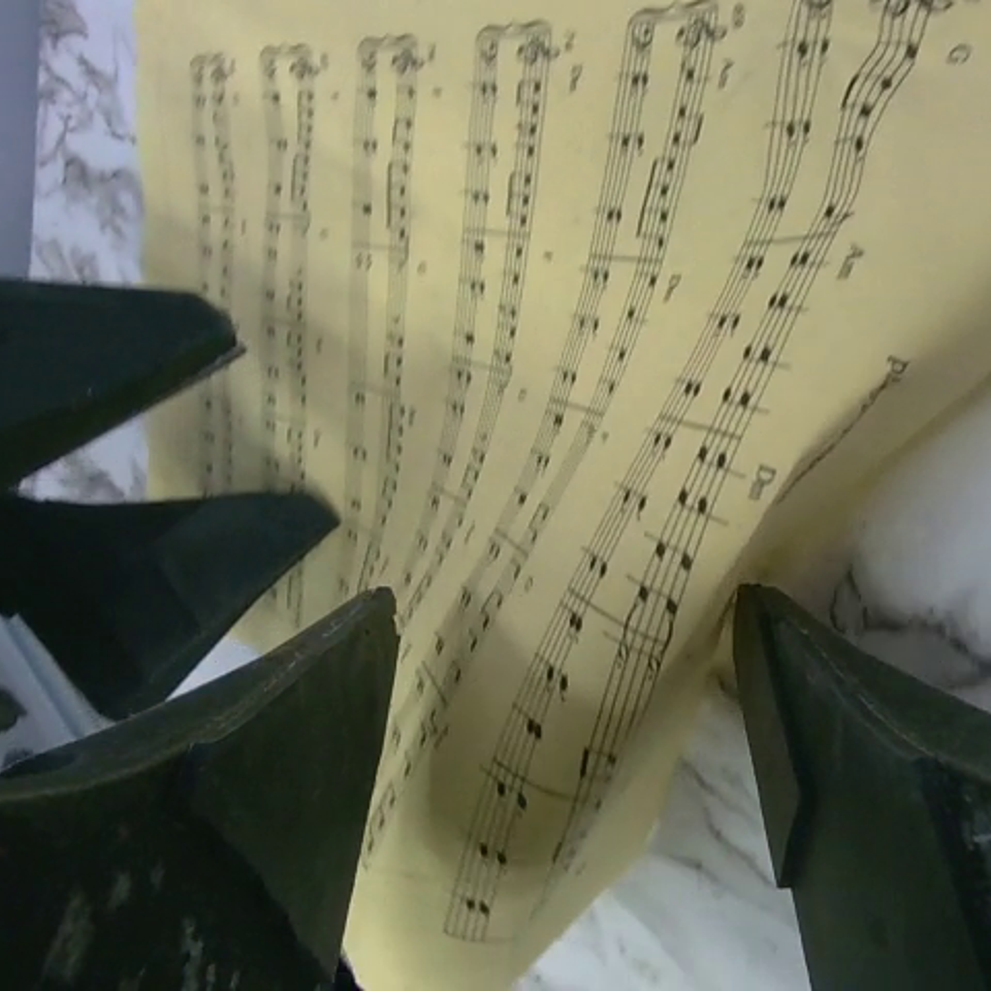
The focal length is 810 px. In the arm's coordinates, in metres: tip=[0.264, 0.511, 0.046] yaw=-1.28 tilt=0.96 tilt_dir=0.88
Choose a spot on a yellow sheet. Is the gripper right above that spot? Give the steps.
Yellow sheet: pixel (579, 277)
Going straight down, the gripper lands at: (596, 599)
Error right in the image ~ -0.014 m
Error up in the image ~ 0.063 m
Image right, in the arm's axes = (cos(yaw), sin(yaw)) = (cos(-1.28), sin(-1.28)) = (0.287, -0.958)
Image up, in the arm's axes = (-sin(yaw), cos(yaw)) = (0.958, 0.287)
Move = error right * image right + error up * image up = -0.014 * (0.287, -0.958) + 0.063 * (0.958, 0.287) = (0.056, 0.031) m
Target = tip + move = (0.264, 0.511) + (0.056, 0.031) = (0.320, 0.542) m
Distance to move = sqrt(0.056**2 + 0.031**2) = 0.064 m
Lined up (within 0.02 m)? 0.064 >= 0.02, so no
